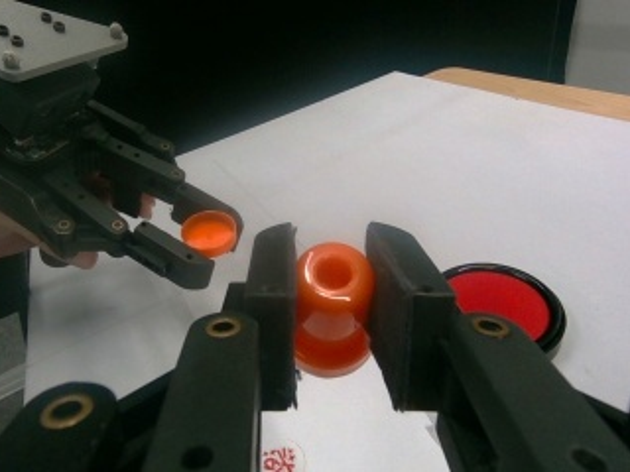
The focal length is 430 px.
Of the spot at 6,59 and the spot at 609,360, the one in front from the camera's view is the spot at 6,59.
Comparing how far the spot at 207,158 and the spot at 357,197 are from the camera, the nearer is the spot at 357,197.
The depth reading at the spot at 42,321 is 300 millimetres.
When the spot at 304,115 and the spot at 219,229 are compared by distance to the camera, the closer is the spot at 219,229.
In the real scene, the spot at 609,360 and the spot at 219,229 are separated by 192 millimetres, point to point.
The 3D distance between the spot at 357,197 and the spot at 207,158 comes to 205 millimetres.
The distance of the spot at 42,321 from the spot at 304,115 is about 364 millimetres.
